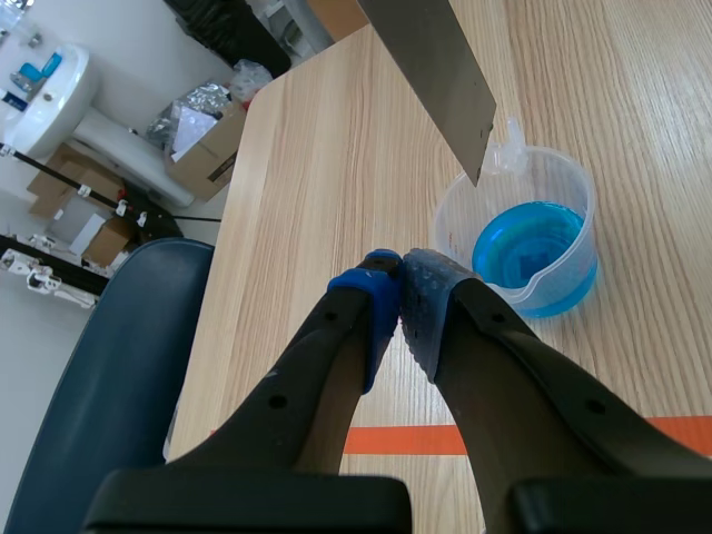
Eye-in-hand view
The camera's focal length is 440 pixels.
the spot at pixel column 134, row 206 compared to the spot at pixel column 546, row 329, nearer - The spot at pixel column 546, row 329.
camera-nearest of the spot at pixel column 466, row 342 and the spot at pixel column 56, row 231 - The spot at pixel column 466, row 342.
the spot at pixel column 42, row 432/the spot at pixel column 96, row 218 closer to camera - The spot at pixel column 42, row 432.
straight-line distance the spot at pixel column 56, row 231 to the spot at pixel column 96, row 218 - 234 mm.
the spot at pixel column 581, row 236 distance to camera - 222 mm.
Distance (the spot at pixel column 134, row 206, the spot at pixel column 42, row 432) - 1827 mm.
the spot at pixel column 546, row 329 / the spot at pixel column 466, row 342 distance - 231 mm.
